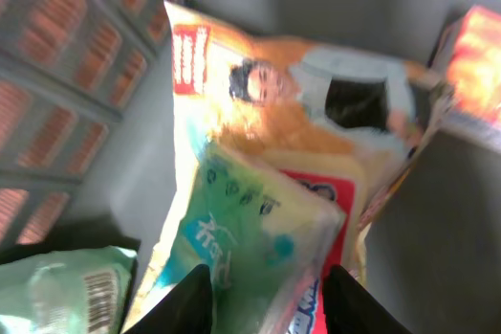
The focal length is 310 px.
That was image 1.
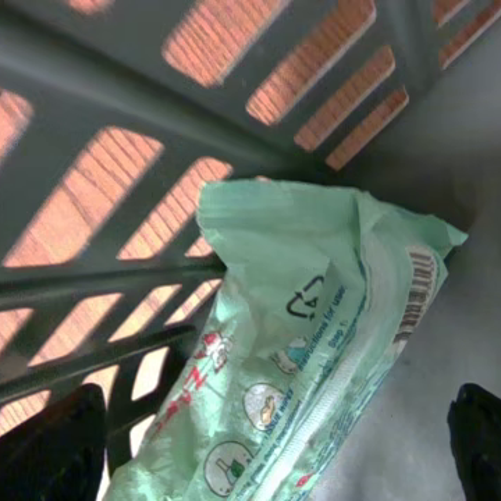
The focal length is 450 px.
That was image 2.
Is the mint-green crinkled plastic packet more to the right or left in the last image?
Right.
